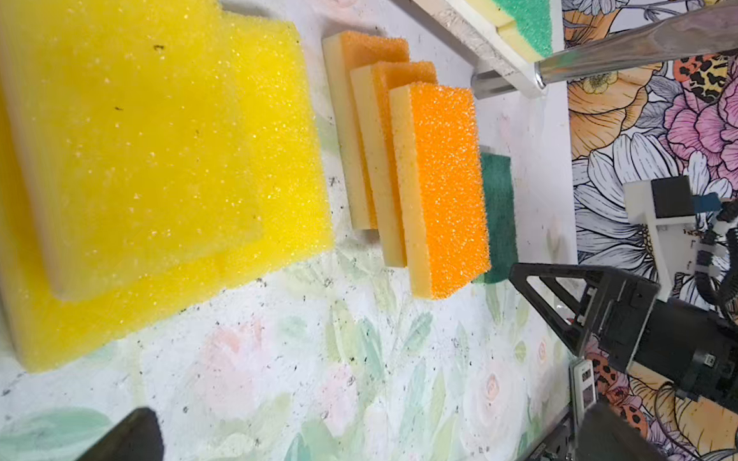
Distance, point (199, 151) to the yellow sponges at (121, 99)? Round it.
-> 0.03 meters
Checking: how far is point (357, 77) from my camera right now?
(A) 0.25 meters
(B) 0.08 meters
(C) 0.05 meters
(D) 0.14 meters
-> A
Please tell me the depth of point (242, 430) as seen from the camera.
(A) 0.22 meters
(B) 0.13 meters
-> A
How much depth separates point (594, 417) from point (453, 110)?
(A) 0.10 meters
(B) 0.07 meters
(C) 0.26 meters
(D) 0.17 meters
-> D
Point (494, 160) — depth?
(A) 0.41 meters
(B) 0.63 meters
-> A
Quick one: point (199, 151) nearer the lens than point (636, 105)?
(A) No
(B) Yes
-> B
camera to the yellow sponges at (121, 99) distance pls
(A) 0.09 meters
(B) 0.13 meters
-> B
